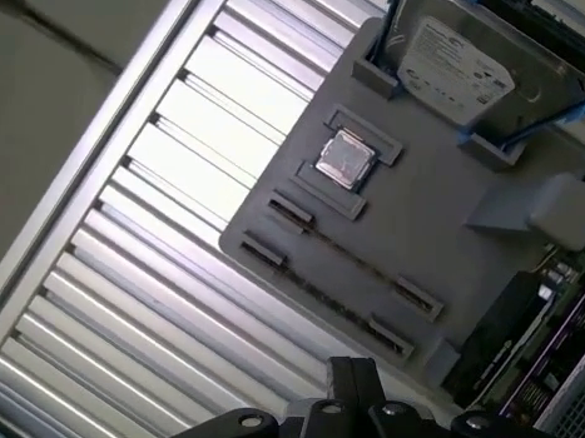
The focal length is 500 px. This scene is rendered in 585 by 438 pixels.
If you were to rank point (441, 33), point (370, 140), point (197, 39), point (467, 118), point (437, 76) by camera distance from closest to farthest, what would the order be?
point (441, 33) → point (437, 76) → point (467, 118) → point (370, 140) → point (197, 39)

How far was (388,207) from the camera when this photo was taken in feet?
1.175

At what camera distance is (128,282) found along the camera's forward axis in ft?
1.254

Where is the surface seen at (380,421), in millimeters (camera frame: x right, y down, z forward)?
(19, 44, 106)

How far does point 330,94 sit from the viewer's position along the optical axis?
1.183 ft

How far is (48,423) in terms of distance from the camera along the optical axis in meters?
0.388

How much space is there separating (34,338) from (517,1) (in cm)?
39.4

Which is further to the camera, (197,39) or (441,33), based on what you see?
(197,39)

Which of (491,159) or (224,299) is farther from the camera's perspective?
(224,299)

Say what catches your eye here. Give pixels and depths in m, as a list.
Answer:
- small square processor (347, 159): 0.349 m

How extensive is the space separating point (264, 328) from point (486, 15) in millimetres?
258

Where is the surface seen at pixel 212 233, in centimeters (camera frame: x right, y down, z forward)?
(-6.0, 1.1, 37.6)

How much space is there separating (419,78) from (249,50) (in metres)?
0.132

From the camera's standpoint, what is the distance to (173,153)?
37.7 centimetres

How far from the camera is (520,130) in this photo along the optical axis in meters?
0.292

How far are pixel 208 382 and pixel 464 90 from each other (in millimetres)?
274

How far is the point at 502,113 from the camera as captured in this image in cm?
28.4

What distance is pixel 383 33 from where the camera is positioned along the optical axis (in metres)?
0.294
